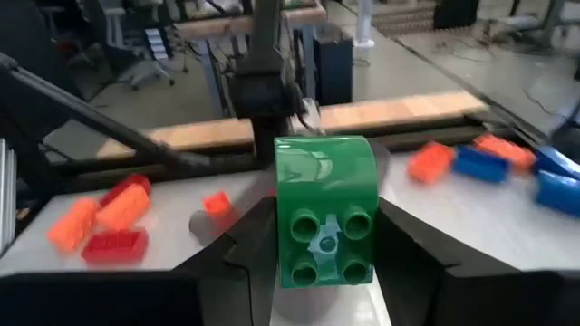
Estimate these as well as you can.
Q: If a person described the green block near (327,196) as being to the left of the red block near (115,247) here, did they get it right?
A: No.
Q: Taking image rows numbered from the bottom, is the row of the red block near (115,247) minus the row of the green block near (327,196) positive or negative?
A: Negative.
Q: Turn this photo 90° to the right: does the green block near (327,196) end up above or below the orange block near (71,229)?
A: Below.
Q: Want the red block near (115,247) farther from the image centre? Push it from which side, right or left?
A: Right.
